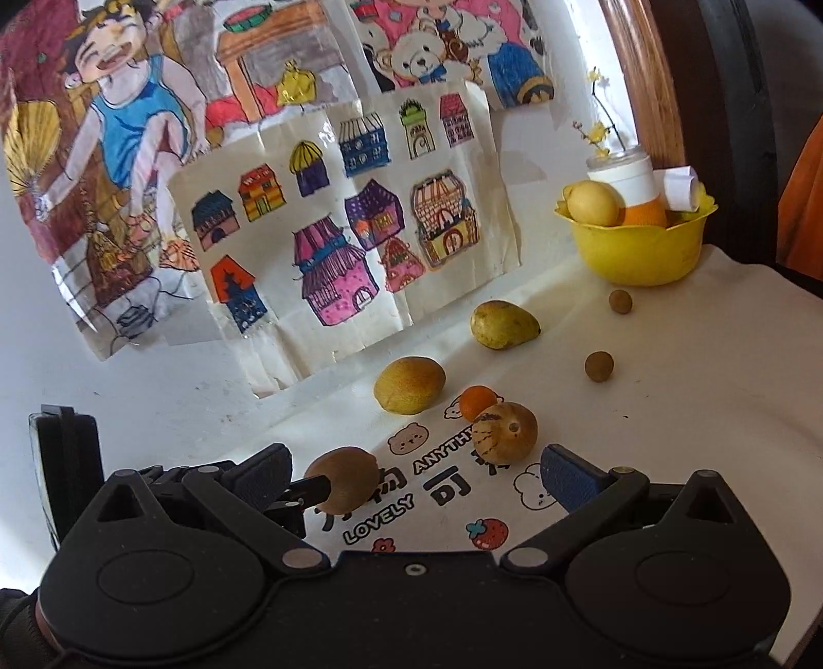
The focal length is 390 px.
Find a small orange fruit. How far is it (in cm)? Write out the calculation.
Position in the image: (476, 398)
Edges: (460, 412), (490, 389)
Size in pixels = √((490 - 460)² + (412 - 389)²) = 38 px
True size ≈ 3.3 cm
Distance from the camera = focal length × true size / size in pixels = 390 × 3.3 / 38 = 33.9 cm
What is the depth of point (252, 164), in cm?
30.7
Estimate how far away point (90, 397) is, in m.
0.318
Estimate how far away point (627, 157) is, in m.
0.347
